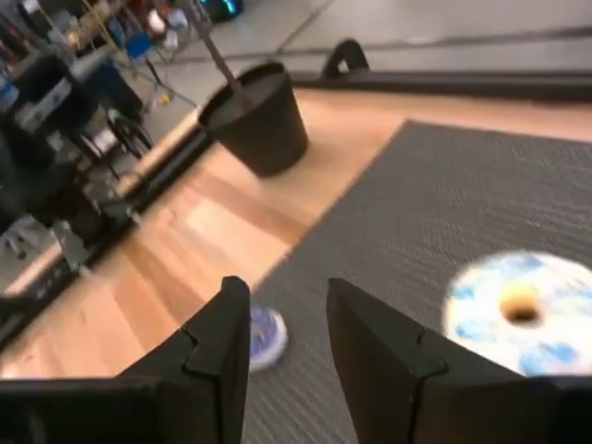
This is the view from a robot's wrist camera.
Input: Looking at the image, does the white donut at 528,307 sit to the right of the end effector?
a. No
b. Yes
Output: b
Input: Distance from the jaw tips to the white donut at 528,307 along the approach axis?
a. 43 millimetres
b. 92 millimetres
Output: b
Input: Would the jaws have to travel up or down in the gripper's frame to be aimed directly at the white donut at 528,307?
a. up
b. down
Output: b
